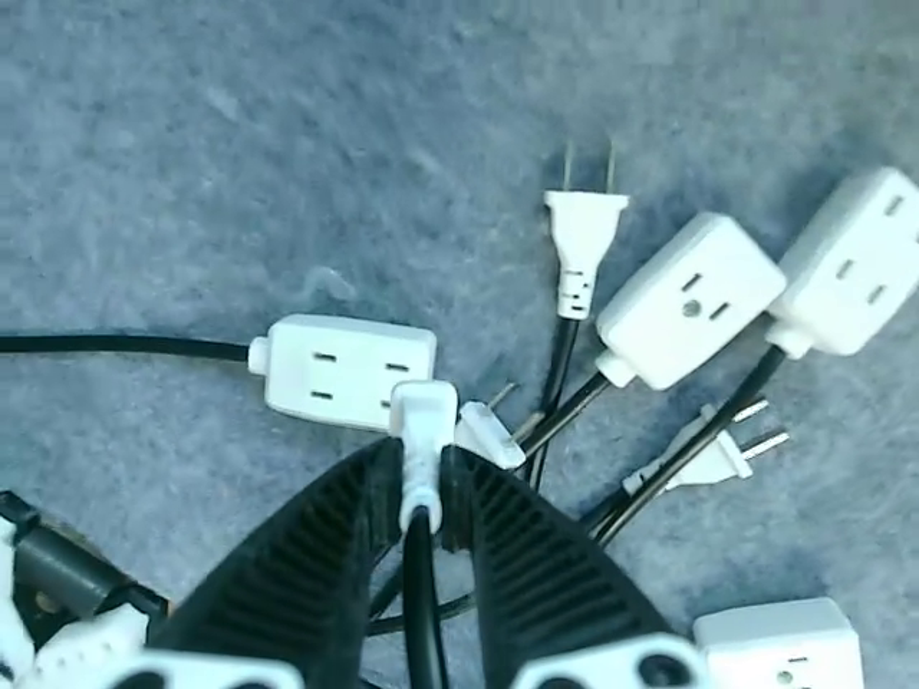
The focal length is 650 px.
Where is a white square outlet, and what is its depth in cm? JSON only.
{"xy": [688, 306], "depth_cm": 18.9}
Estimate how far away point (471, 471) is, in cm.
12.2
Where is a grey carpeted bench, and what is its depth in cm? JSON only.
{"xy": [187, 129], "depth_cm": 19.5}
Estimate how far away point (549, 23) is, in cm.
19.0
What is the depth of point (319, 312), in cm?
20.6
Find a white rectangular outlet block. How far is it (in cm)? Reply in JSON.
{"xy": [333, 366], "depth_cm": 19.1}
